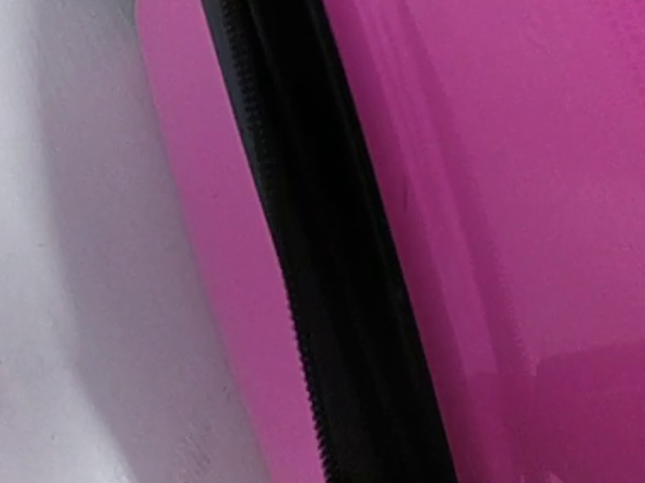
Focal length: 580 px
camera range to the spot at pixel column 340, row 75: 93 millimetres
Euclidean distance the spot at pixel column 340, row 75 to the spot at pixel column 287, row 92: 9 millimetres
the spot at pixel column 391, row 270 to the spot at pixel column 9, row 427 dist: 146 millimetres
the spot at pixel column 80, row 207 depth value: 192 millimetres
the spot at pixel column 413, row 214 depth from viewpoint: 89 millimetres
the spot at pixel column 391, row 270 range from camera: 93 millimetres
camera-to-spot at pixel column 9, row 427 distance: 165 millimetres
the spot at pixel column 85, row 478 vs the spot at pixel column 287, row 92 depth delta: 82 millimetres
